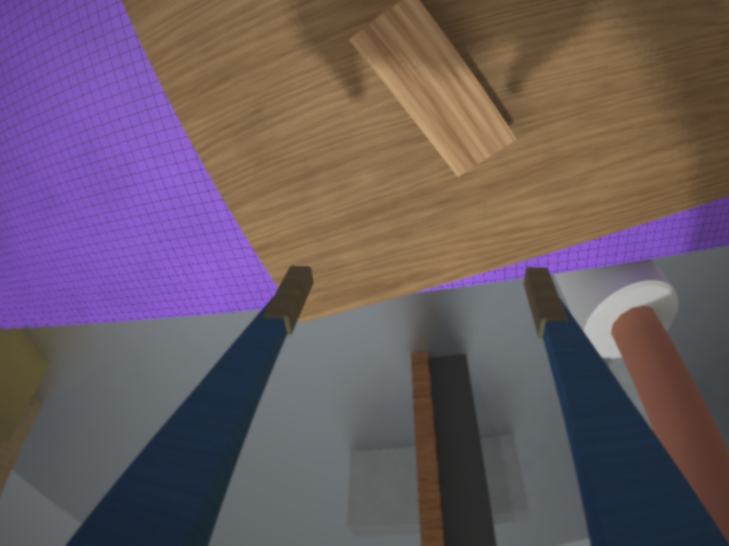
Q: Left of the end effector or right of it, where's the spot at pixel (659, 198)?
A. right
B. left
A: A
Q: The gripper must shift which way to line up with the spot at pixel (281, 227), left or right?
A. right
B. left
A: B
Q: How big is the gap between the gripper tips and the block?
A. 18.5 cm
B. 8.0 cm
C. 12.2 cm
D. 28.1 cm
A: C
